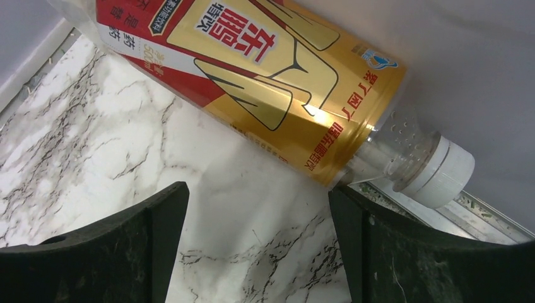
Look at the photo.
1. left shift needed to align gripper with the white cap?
A: Yes B: No
B: No
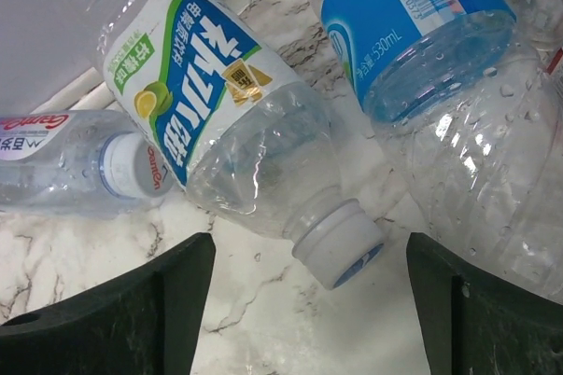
2. left shift needed to align gripper with the bottle at (222, 106)?
A: No B: Yes
B: Yes
